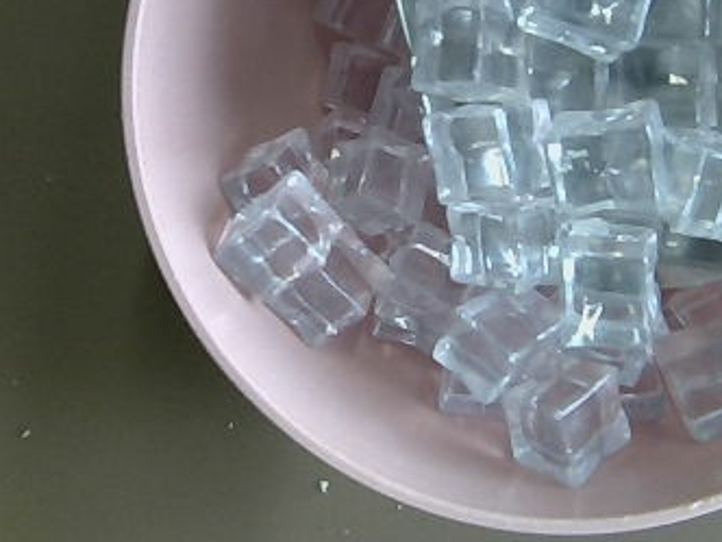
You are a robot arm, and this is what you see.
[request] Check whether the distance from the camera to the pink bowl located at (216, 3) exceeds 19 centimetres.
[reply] yes
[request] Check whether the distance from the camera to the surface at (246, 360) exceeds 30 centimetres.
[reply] no
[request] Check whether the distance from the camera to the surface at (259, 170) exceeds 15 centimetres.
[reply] yes
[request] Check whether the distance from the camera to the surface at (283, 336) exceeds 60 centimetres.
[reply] no
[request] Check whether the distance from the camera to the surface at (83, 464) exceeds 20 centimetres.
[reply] yes
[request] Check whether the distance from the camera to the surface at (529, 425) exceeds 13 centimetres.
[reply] yes
